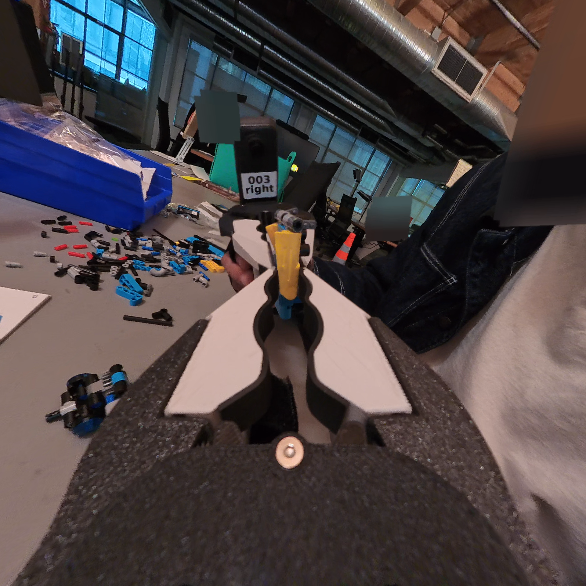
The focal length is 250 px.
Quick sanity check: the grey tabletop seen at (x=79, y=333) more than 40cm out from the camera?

No

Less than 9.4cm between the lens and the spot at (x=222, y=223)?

No

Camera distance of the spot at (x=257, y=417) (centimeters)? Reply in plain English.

From the viewpoint of this photo, the spot at (x=257, y=417) is 7.5cm away.

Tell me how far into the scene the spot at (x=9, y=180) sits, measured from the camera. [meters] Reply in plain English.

Seen from the camera, the spot at (x=9, y=180) lies at a depth of 0.368m.

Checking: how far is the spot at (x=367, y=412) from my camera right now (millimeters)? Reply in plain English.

The depth of the spot at (x=367, y=412) is 63mm.

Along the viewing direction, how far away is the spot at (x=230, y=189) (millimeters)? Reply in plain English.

In this image, the depth of the spot at (x=230, y=189) is roughly 1315mm.

